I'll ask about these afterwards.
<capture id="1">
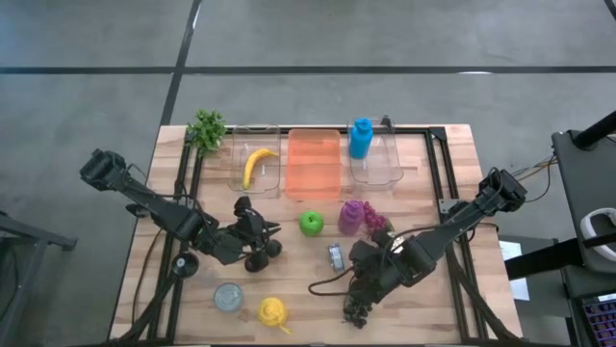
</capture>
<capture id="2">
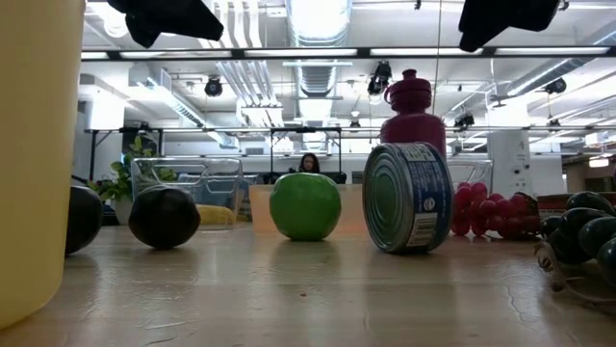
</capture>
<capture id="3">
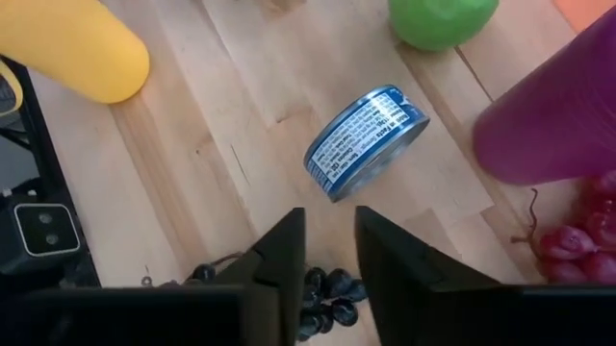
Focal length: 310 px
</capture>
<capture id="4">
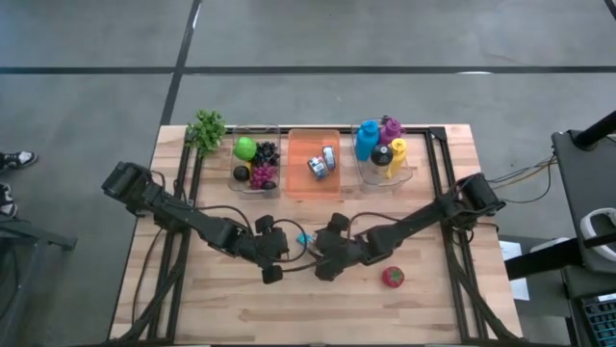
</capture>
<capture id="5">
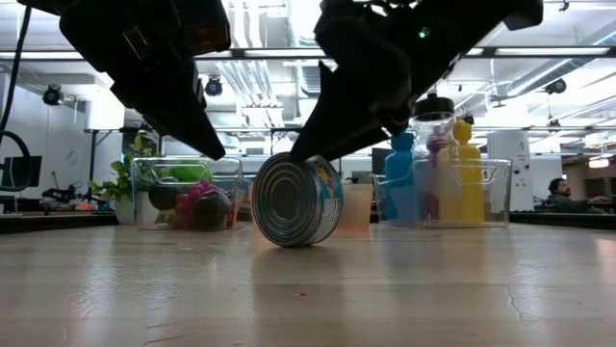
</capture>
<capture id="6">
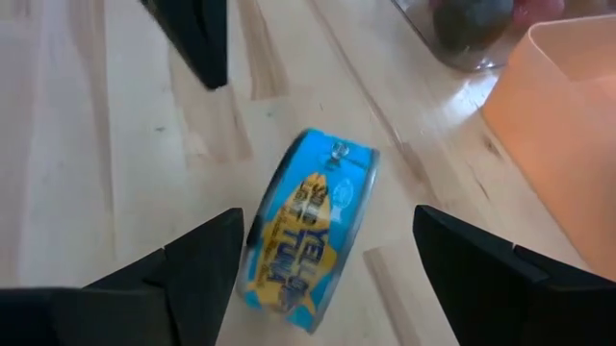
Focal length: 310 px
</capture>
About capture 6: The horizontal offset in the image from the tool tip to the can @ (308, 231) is 0.010 m to the left.
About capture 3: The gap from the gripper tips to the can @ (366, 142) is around 0.080 m.
